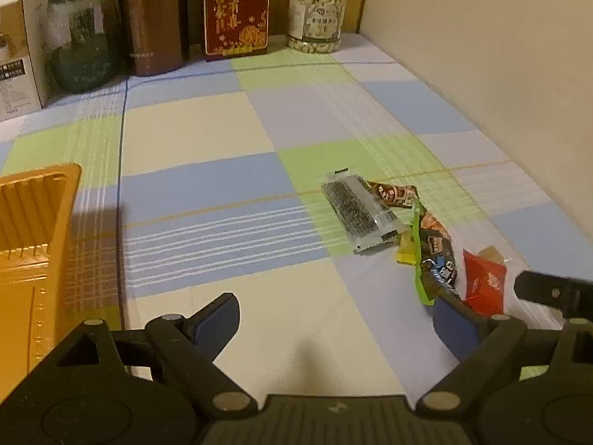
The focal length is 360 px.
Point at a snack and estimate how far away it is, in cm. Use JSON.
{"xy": [435, 272], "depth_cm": 25.4}
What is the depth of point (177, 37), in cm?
47.1
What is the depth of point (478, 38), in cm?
44.0
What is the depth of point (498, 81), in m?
0.43
